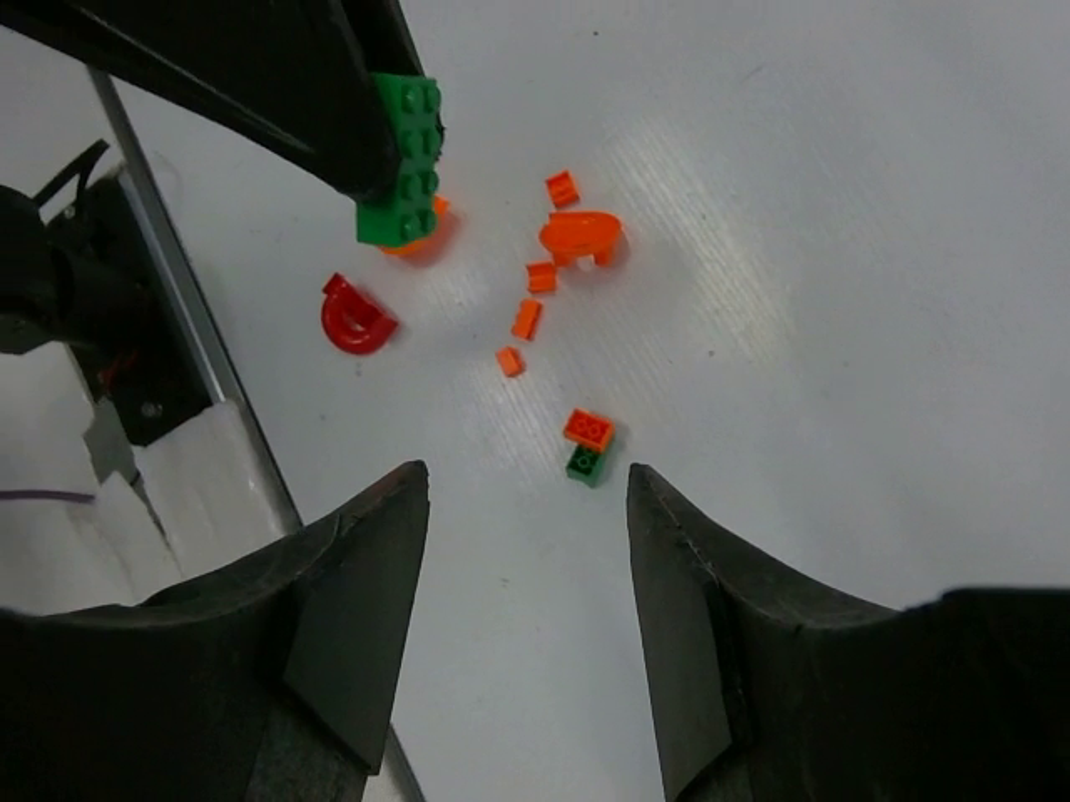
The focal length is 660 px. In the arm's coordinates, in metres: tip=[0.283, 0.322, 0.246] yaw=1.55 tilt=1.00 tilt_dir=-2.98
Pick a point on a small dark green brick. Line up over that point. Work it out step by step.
Small dark green brick: at (585, 466)
Spot straight below the gripper: (656, 471)
Error right in the image ≈ -0.037 m
Error up in the image ≈ 0.003 m
Image right, in the arm's axes = (cos(yaw), sin(yaw)) = (cos(1.55), sin(1.55)) = (0.021, 1.000)
Image up, in the arm's axes = (-sin(yaw), cos(yaw)) = (-1.000, 0.021)
Move = error right * image right + error up * image up = -0.037 * (0.021, 1.000) + 0.003 * (-1.000, 0.021) = (-0.004, -0.037) m
New position = tip + move = (0.283, 0.322) + (-0.004, -0.037) = (0.279, 0.285) m
Distance to move = sqrt((-0.004)^2 + (-0.037)^2) = 0.037 m
Lined up already (within 0.02 m)? 0.037 >= 0.02, so no
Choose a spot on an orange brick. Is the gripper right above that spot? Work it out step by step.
Orange brick: at (591, 428)
Spot straight below the gripper: (656, 471)
Error right in the image ≈ -0.033 m
Error up in the image ≈ 0.024 m
Image right, in the arm's axes = (cos(yaw), sin(yaw)) = (cos(1.55), sin(1.55)) = (0.021, 1.000)
Image up, in the arm's axes = (-sin(yaw), cos(yaw)) = (-1.000, 0.021)
Move = error right * image right + error up * image up = -0.033 * (0.021, 1.000) + 0.024 * (-1.000, 0.021) = (-0.025, -0.032) m
New position = tip + move = (0.283, 0.322) + (-0.025, -0.032) = (0.258, 0.290) m
Distance to move = sqrt((-0.025)^2 + (-0.032)^2) = 0.041 m
Lined up (within 0.02 m)? 0.041 >= 0.02, so no
